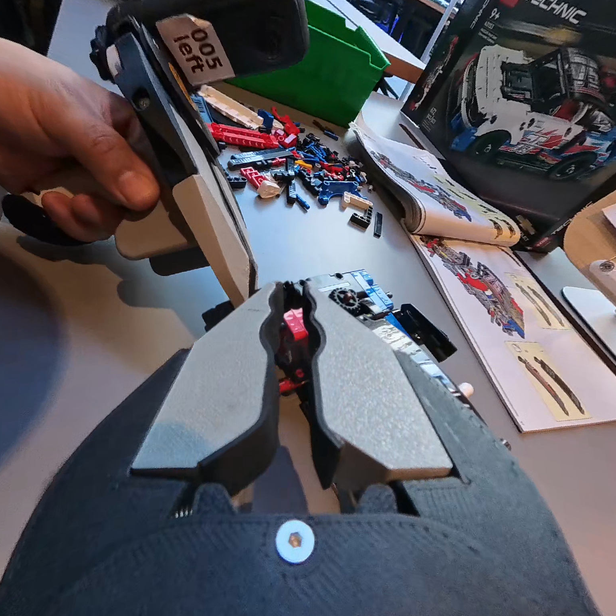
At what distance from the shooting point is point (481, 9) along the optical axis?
1.982 ft

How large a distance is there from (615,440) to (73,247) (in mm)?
490

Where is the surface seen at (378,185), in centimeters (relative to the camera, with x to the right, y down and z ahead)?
(9.8, -17.2, 46.8)

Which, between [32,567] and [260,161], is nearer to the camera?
[32,567]

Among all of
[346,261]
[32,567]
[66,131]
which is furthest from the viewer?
[346,261]

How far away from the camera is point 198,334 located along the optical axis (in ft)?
0.695

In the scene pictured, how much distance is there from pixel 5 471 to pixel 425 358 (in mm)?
208

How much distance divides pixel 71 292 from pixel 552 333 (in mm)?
475

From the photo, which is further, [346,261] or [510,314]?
[510,314]

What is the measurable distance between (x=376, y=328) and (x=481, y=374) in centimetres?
16.6

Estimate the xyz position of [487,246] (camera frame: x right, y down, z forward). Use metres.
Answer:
(0.248, -0.084, 0.465)

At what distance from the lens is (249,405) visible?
76mm

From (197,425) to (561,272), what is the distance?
62.2 cm

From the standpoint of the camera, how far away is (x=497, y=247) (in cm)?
47.9

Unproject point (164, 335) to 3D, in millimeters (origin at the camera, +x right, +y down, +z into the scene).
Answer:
(-93, 18, 202)

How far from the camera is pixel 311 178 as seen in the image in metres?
0.392

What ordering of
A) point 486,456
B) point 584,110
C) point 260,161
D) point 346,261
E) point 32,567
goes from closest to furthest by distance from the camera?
point 32,567, point 486,456, point 346,261, point 260,161, point 584,110

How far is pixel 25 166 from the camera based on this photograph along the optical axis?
6.72 inches

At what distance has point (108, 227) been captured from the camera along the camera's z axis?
18.2cm

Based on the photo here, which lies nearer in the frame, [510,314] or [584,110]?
[510,314]

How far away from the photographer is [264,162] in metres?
0.370

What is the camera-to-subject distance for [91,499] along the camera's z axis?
0.182 ft

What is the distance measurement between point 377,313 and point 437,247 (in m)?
0.245
